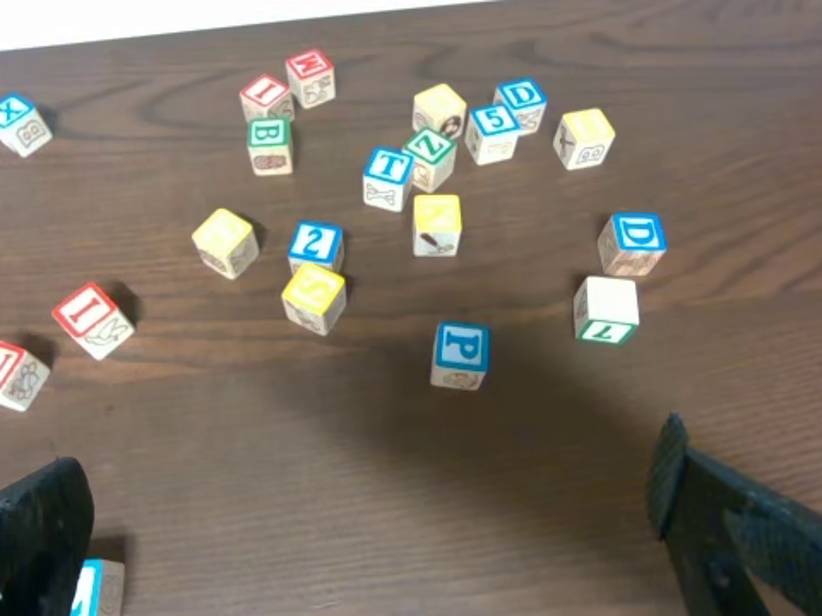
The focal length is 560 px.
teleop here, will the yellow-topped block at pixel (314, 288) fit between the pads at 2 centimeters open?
no
